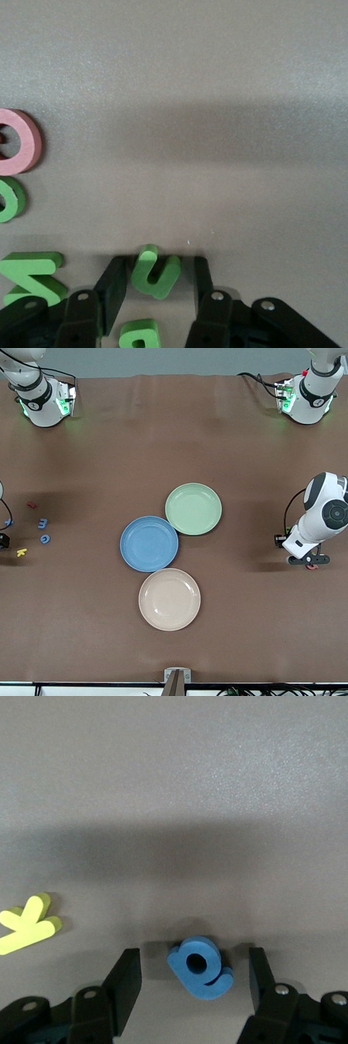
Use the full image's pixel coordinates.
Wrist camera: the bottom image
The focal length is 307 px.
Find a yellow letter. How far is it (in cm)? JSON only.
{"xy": [28, 930], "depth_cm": 14.9}
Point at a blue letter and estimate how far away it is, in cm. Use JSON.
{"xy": [198, 967], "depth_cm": 15.9}
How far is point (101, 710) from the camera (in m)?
0.142
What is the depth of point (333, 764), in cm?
14.5
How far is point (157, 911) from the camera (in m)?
0.155
